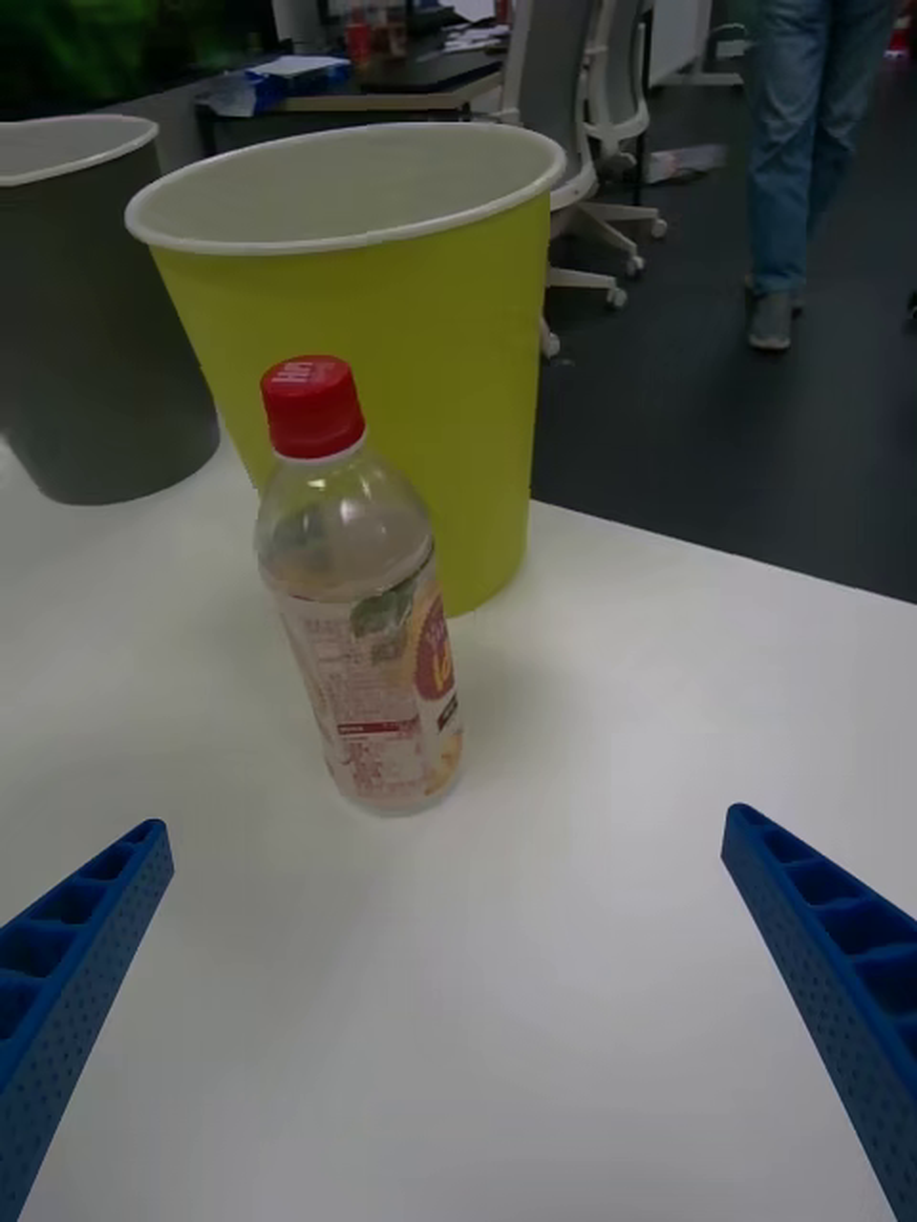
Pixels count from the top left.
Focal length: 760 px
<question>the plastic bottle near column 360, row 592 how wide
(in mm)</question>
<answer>Around 62 millimetres across.</answer>
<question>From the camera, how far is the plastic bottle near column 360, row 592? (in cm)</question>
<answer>It's roughly 26.4 centimetres from the lens.</answer>
